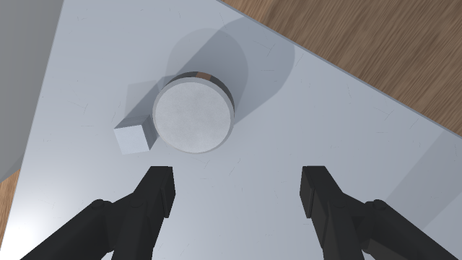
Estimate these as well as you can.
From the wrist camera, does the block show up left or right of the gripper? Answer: left
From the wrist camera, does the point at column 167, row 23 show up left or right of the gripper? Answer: left
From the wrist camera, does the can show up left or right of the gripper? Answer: left
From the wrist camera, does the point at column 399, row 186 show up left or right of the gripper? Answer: right
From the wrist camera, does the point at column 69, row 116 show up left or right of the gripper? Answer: left
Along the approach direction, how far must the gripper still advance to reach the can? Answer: approximately 152mm
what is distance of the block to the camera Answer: approximately 304mm
